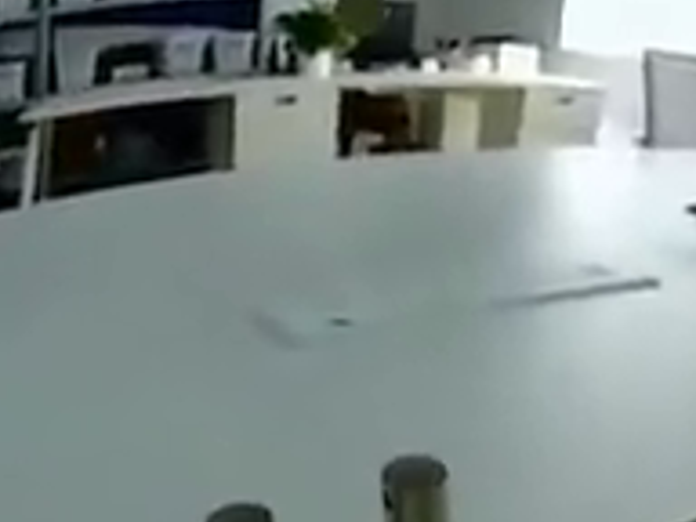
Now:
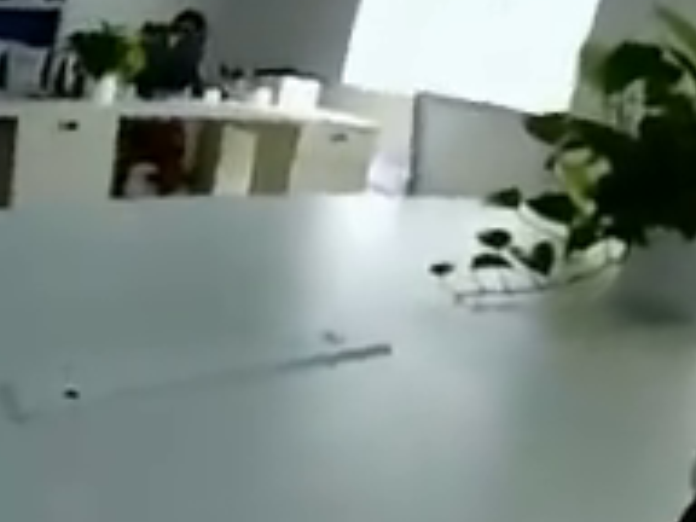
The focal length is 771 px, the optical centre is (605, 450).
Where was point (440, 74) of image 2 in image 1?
[661, 31]
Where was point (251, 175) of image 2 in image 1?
[478, 137]
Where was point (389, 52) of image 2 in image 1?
[604, 14]
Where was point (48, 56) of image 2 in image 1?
[256, 38]
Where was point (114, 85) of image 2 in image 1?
[328, 60]
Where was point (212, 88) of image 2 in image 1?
[428, 58]
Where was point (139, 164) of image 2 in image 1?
[361, 134]
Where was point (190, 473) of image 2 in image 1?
[471, 390]
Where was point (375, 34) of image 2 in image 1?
out of view
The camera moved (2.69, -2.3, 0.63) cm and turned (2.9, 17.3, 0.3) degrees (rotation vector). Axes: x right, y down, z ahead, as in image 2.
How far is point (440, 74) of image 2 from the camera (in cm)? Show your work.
Match in image 1: (661, 31)
Lens distortion: too large to triangulate
Estimated depth ≈ 350.9 cm
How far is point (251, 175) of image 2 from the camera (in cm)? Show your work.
Match in image 1: (478, 137)
Lens distortion: too large to triangulate
Estimated depth ≈ 312.5 cm
